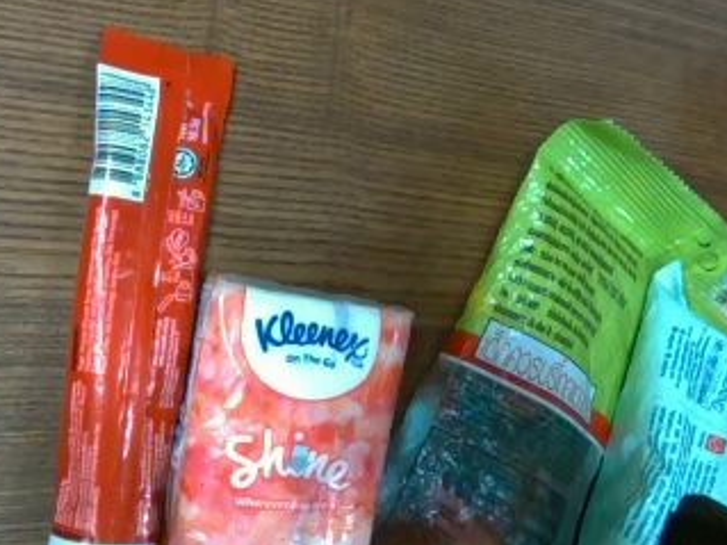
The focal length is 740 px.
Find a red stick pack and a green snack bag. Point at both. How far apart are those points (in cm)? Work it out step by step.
Red stick pack: at (162, 103), depth ≈ 18.7 cm
Green snack bag: at (495, 448), depth ≈ 20.6 cm
Gap across the image ≈ 12.8 cm
Depth gap = 20.6 - 18.7 = 1.9 cm
Distance = sqrt(gap across the image^2 + depth gap^2) = sqrt(12.8^2 + 1.9^2) = 12.9 cm
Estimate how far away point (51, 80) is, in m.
0.18
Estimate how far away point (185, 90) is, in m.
0.19
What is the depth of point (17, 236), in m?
0.18
